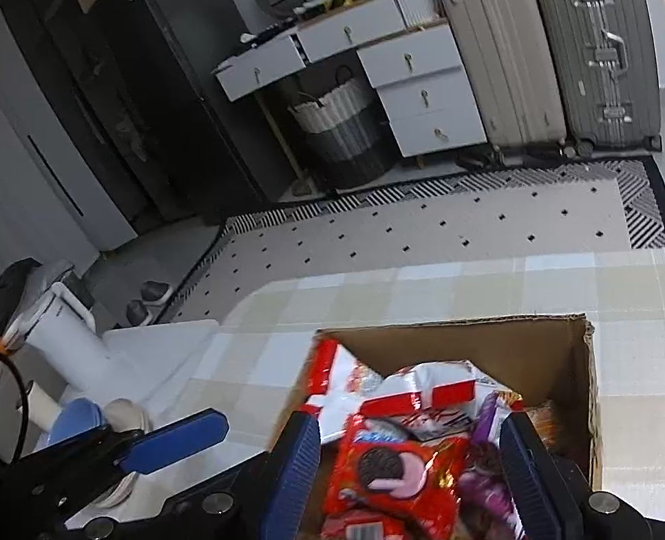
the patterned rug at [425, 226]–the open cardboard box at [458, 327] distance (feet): 4.0
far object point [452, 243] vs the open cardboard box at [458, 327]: point [452, 243]
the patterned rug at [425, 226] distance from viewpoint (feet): 4.8
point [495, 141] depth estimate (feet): 5.1
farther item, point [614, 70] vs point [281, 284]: point [614, 70]
